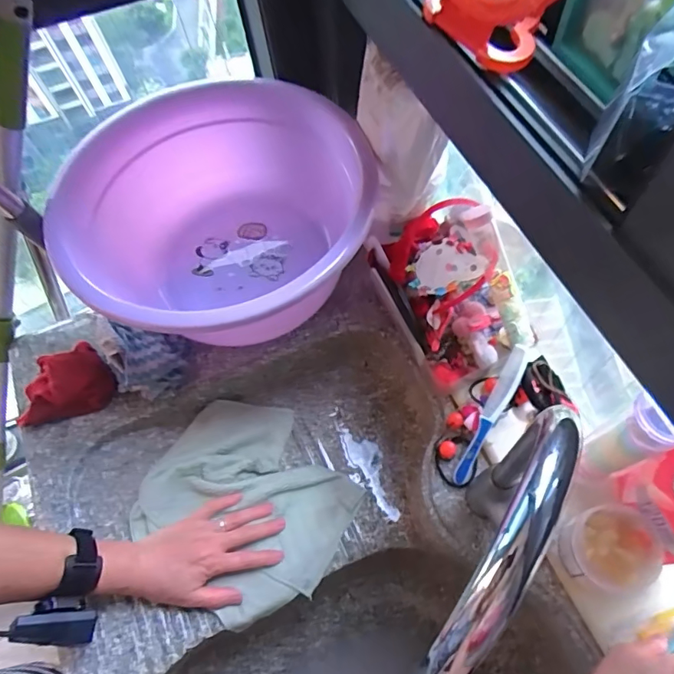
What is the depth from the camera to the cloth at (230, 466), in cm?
63.9
